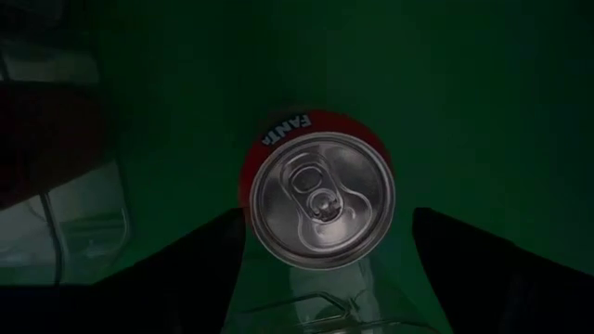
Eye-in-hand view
(1) Distance of the upright red Fanta can located at column 321, row 200 from the gripper fingertips, in metres? Answer in a sentence.
Solution: The gap is 0.008 m.
